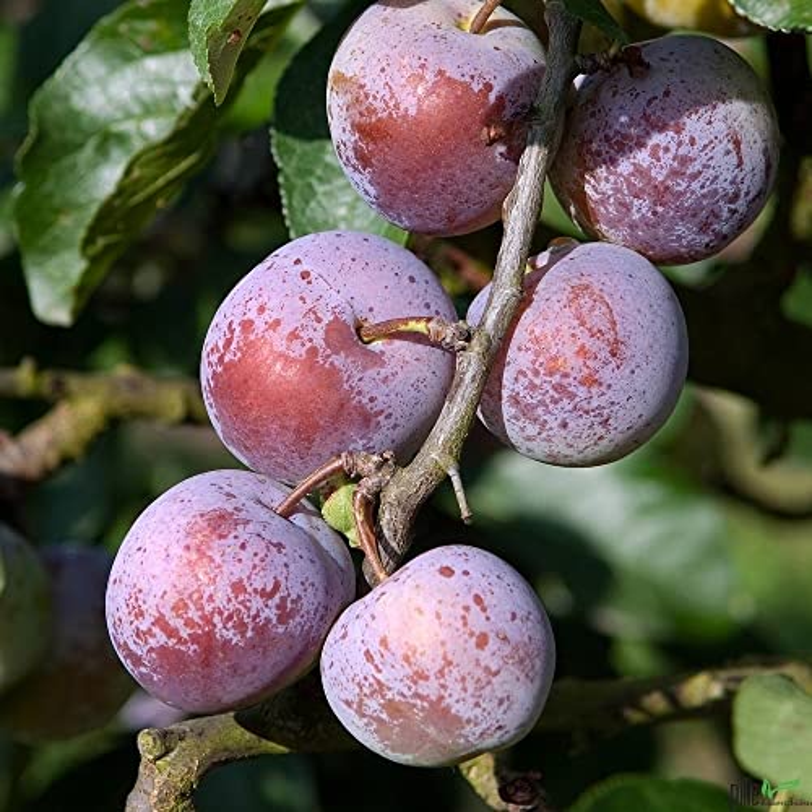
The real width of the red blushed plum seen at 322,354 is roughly 43mm.
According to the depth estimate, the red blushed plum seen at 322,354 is 347mm from the camera.
